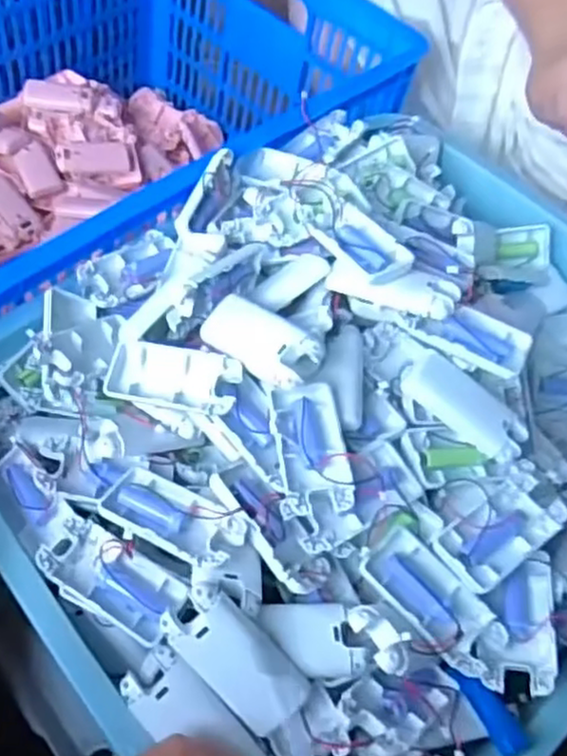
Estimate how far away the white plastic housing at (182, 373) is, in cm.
50.0
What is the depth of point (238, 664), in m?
0.412
